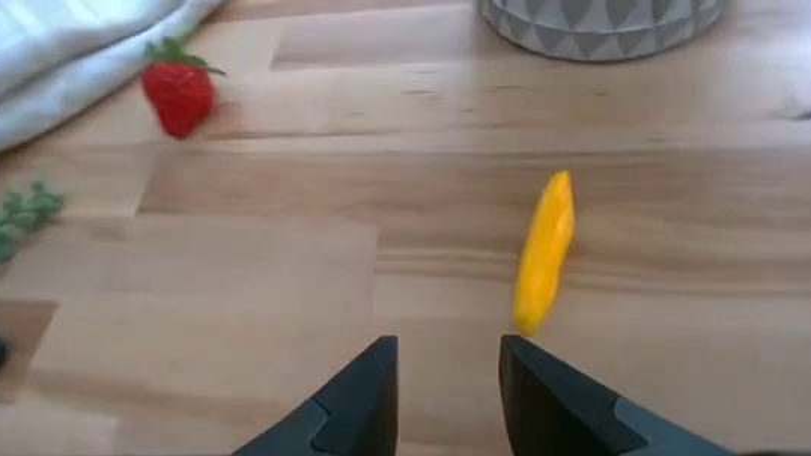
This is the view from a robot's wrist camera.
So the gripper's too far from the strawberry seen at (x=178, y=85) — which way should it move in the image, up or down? up
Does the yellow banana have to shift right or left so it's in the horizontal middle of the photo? left
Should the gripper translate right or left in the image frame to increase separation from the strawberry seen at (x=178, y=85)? right
